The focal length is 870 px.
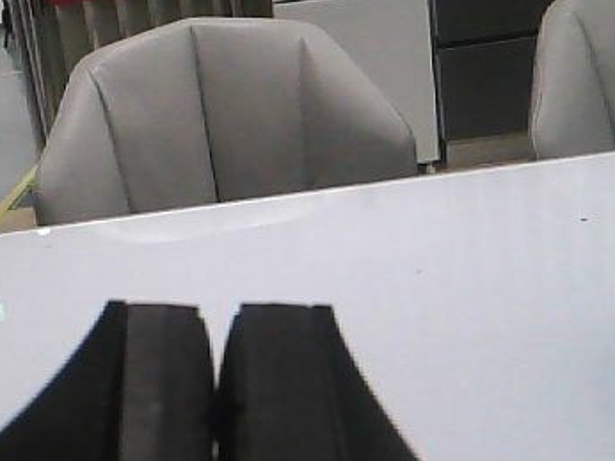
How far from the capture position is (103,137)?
1150mm

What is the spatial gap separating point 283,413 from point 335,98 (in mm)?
1091

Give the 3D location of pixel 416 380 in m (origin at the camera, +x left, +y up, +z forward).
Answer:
(-0.066, -0.090, 0.551)

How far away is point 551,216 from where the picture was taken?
79.4cm

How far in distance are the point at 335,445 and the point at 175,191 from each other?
1.123 meters

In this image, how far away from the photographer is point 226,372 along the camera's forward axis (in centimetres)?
10.6

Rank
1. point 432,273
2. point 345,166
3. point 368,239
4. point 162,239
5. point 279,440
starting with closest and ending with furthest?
point 279,440 → point 432,273 → point 368,239 → point 162,239 → point 345,166

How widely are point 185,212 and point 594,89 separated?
52.8 centimetres

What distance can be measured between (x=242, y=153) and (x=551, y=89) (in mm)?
411

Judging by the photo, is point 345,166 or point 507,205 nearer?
point 507,205

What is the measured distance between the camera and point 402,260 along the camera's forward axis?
734mm

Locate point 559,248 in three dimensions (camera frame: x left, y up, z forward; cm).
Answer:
(-19.8, -1.3, 72.3)

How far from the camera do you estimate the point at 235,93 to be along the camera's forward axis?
1210mm

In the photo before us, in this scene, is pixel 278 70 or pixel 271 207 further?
pixel 278 70

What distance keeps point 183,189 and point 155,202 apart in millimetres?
45

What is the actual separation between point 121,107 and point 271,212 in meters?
0.379

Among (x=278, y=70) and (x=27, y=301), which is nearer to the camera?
(x=27, y=301)

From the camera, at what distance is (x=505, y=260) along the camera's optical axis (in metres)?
0.711

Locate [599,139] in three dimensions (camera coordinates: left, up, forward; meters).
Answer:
(-0.348, 0.110, 1.088)

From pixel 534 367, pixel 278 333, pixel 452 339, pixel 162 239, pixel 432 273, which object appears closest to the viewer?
pixel 278 333

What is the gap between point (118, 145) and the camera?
1161 mm

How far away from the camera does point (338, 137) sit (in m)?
1.163

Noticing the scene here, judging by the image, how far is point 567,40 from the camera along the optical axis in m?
1.106
